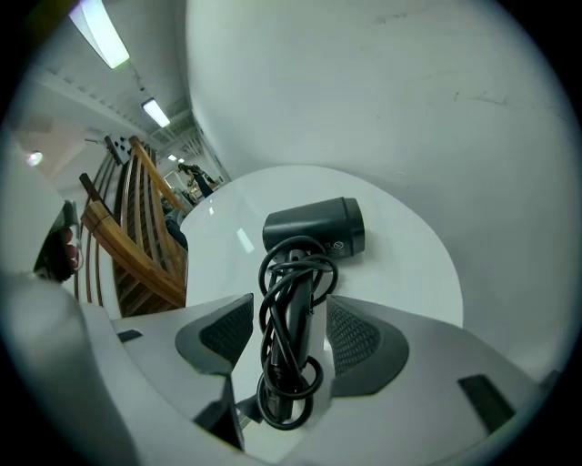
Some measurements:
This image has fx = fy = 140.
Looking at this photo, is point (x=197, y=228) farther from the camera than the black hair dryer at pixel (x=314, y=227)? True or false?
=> true
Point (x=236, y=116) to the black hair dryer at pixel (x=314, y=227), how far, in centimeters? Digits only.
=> 105.1
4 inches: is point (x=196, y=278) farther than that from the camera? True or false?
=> true
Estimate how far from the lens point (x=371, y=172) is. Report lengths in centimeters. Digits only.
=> 31.8
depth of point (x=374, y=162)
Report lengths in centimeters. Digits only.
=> 29.4
